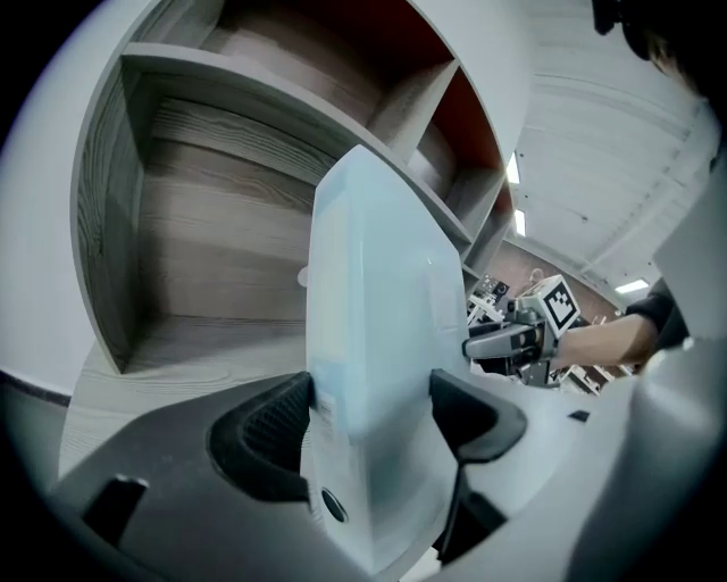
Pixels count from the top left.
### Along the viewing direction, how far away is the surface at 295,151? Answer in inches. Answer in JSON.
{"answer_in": 8}

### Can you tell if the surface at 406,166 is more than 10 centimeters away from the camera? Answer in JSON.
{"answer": true}

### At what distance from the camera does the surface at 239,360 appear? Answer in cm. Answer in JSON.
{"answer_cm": 23}

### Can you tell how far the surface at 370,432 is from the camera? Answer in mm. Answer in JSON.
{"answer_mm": 58}

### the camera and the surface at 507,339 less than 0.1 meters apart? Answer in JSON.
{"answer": false}

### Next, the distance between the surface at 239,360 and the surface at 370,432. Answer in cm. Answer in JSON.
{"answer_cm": 27}

